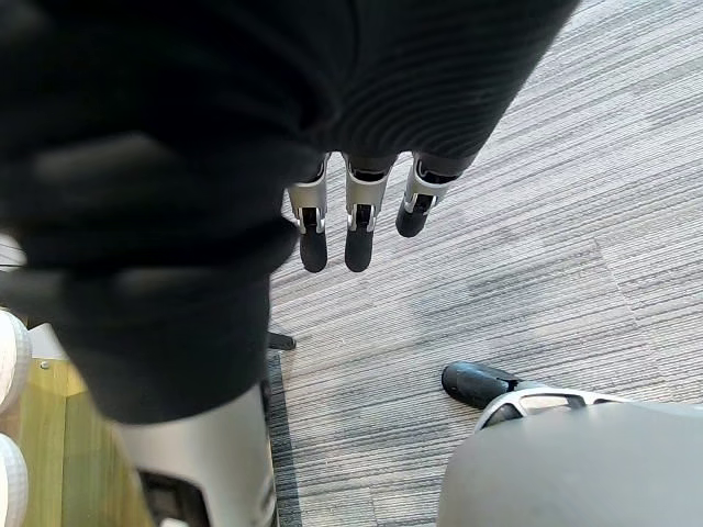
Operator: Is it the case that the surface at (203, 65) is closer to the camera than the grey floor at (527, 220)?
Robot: Yes
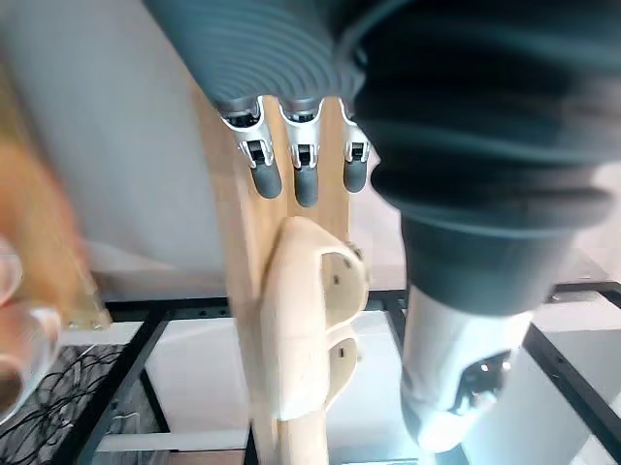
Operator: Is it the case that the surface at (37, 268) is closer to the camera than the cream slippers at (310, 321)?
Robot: No
